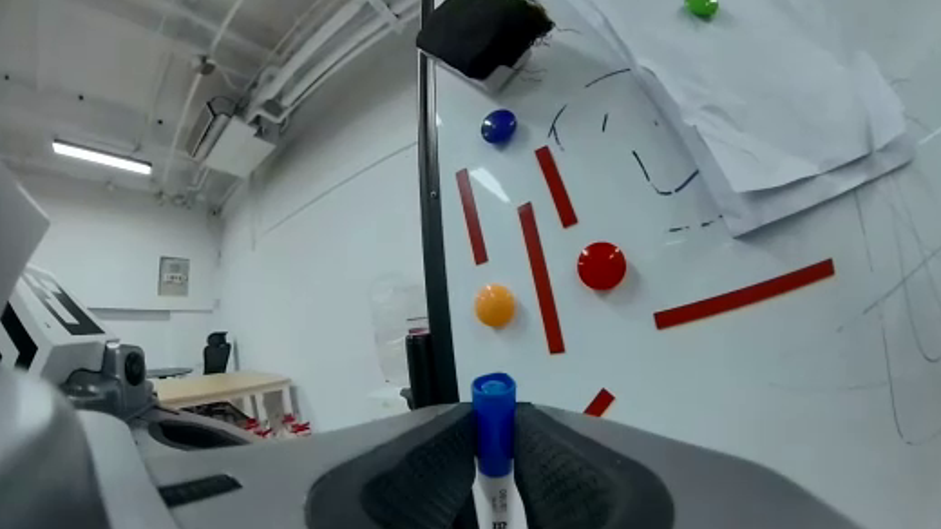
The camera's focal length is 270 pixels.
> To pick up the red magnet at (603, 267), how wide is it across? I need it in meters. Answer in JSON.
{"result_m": 0.029}
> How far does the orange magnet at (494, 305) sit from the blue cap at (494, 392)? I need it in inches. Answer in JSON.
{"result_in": 3.4}
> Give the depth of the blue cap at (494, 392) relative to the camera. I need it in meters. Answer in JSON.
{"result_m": 0.101}
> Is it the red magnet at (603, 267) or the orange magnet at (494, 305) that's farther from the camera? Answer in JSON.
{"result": "orange magnet"}
